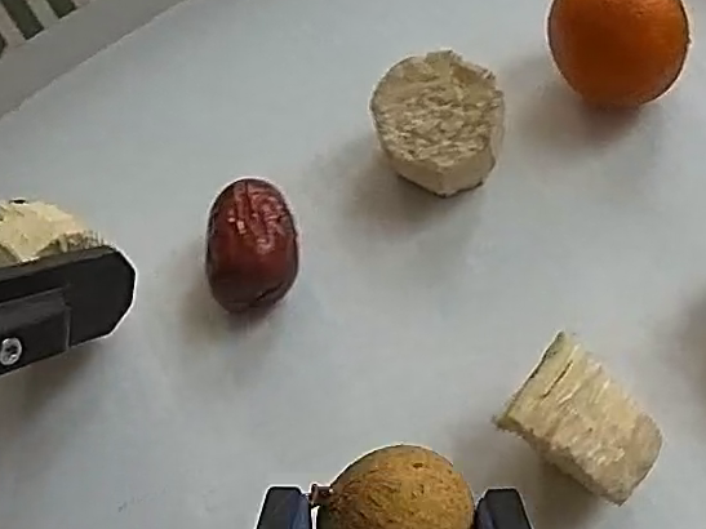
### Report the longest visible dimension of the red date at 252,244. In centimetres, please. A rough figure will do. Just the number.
3

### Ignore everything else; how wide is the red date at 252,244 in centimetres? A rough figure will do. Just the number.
2

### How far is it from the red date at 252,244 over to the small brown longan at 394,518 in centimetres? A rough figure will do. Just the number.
7

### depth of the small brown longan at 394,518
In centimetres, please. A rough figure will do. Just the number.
11

